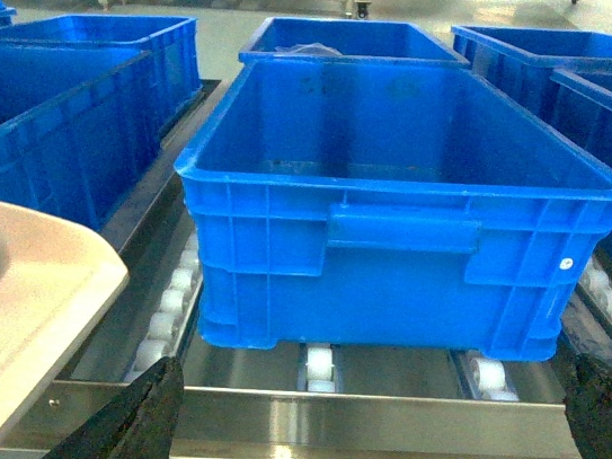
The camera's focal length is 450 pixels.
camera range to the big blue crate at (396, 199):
30.8cm
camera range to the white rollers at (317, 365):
39.3cm
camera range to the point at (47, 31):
96.4cm
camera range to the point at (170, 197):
65.5cm
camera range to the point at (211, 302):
37.5cm
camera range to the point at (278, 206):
31.7cm
